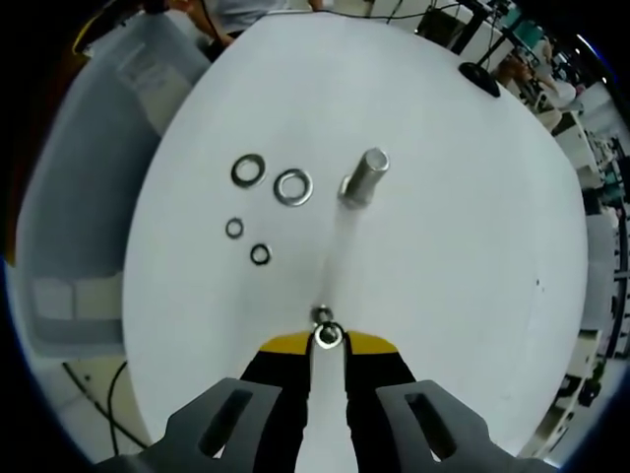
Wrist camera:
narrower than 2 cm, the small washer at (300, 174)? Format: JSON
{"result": false}

